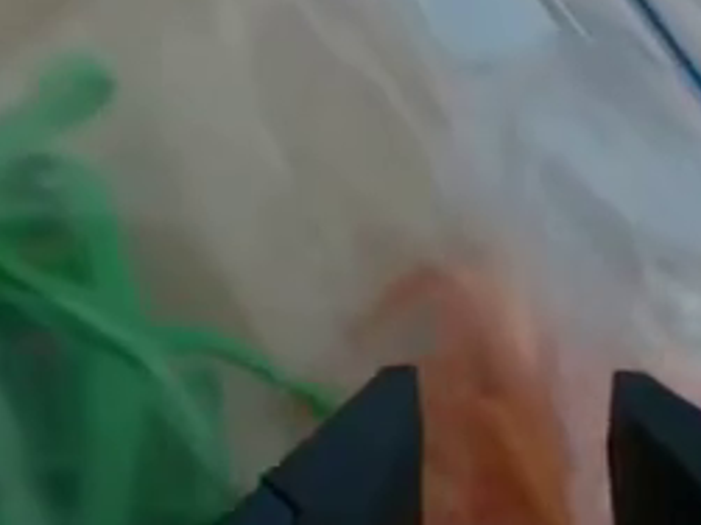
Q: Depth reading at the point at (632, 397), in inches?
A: 3.6
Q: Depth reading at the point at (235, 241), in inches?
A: 6.3
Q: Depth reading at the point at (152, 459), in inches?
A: 5.3
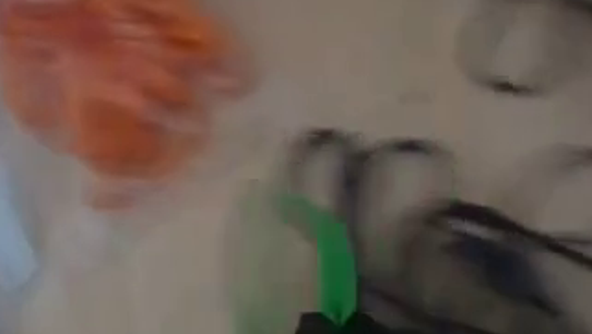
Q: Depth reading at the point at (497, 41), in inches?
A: 7.1
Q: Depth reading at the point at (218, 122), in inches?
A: 8.1
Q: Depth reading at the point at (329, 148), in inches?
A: 7.5
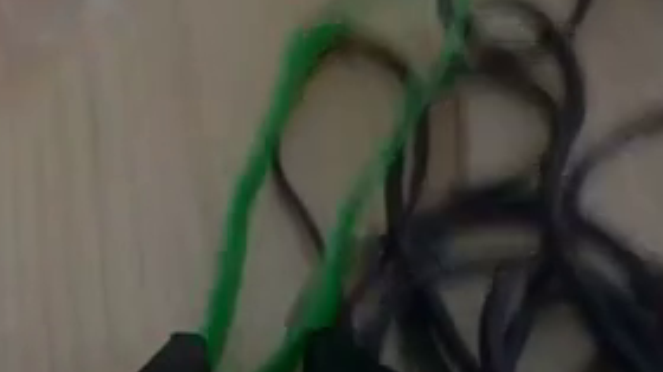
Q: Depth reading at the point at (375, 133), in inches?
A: 5.3
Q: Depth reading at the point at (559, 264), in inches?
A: 5.0
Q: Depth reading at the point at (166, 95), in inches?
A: 5.2
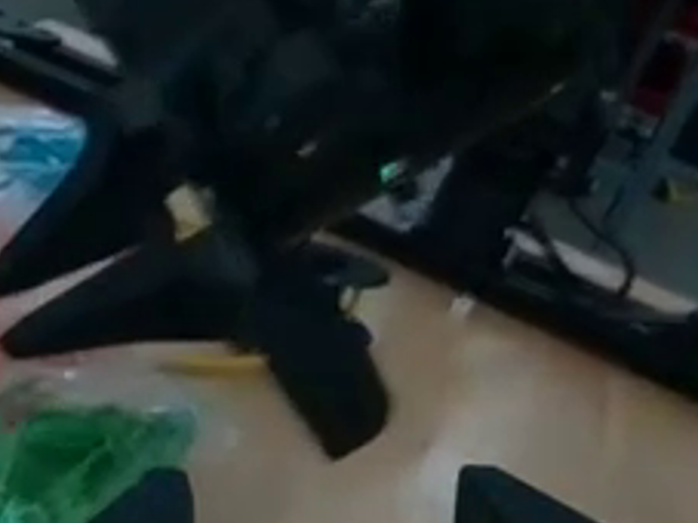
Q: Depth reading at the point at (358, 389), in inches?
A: 10.8
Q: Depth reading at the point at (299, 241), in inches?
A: 12.3
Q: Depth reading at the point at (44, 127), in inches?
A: 21.3
